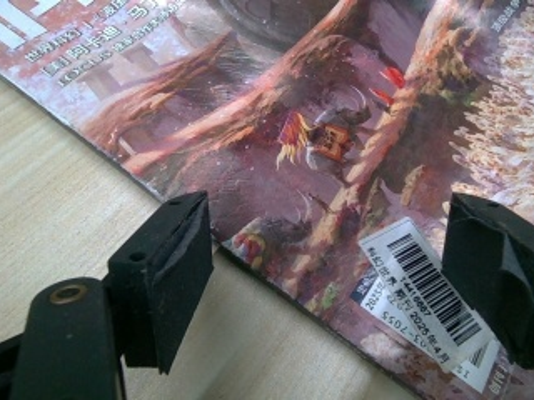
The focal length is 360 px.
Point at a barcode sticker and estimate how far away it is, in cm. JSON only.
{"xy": [454, 332], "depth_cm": 9.7}
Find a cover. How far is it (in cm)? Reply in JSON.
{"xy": [329, 110], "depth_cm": 12.8}
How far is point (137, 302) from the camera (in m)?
0.060
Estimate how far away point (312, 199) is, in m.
0.110
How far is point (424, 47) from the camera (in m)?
0.147
